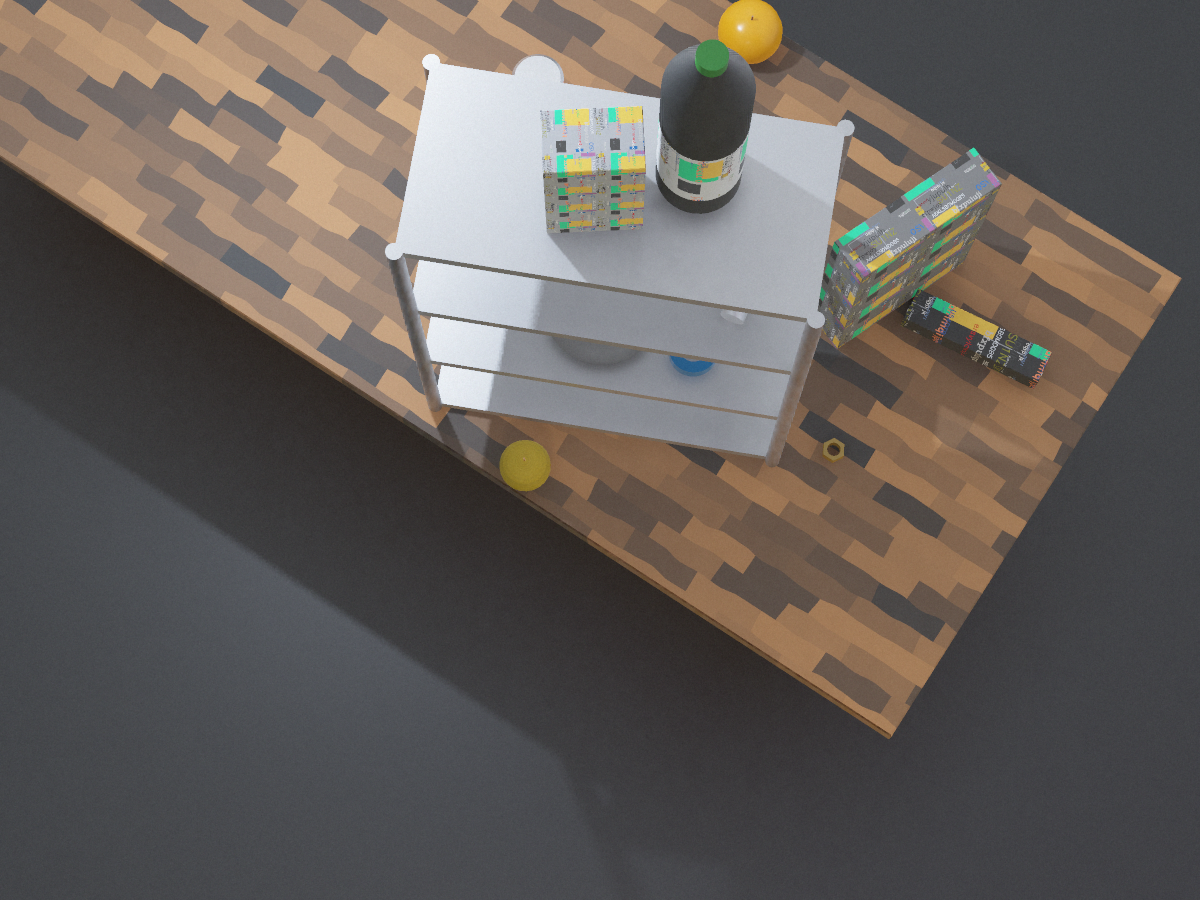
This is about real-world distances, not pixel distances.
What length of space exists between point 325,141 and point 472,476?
72.4 centimetres

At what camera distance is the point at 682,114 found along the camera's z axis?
2221 millimetres

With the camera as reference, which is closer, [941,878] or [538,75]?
[538,75]

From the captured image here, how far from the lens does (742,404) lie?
9.299 feet

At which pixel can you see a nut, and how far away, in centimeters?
(828,455), 303.4 centimeters

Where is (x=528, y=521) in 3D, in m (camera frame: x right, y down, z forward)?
(-0.109, 0.109, 3.677)

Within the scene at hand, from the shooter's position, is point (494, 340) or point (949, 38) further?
point (949, 38)

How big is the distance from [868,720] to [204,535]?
118.2 cm

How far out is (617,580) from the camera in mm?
3656

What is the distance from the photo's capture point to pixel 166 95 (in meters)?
3.157

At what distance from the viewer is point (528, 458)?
2.987m

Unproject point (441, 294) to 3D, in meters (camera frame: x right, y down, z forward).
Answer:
(-0.174, -0.171, 2.650)

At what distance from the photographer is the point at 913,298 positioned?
10.035 feet

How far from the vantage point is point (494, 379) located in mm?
3055

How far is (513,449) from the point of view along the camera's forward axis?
299.5cm

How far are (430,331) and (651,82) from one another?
53.1cm

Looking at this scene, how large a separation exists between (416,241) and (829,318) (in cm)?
74.3

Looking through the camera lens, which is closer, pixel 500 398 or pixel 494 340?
pixel 494 340
